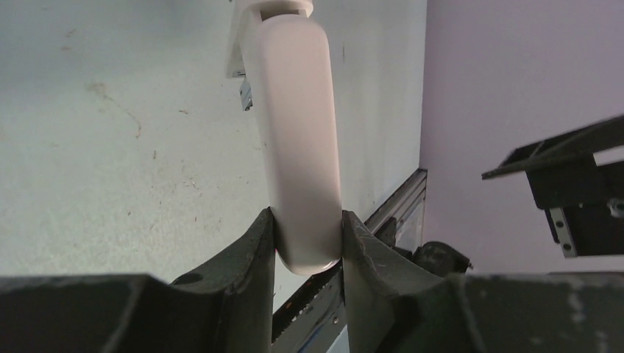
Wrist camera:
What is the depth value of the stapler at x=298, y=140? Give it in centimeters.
About 11.9 centimetres from the camera.
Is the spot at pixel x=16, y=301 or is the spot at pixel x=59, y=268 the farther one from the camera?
Probably the spot at pixel x=59, y=268.
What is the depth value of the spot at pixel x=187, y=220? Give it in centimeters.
Maybe 24.6 centimetres.
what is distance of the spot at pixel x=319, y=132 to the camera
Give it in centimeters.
Its depth is about 12.1 centimetres.
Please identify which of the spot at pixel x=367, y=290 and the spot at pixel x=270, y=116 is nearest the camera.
The spot at pixel x=367, y=290 is nearer the lens.
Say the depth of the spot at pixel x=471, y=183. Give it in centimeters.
Roughly 73.1 centimetres from the viewpoint.
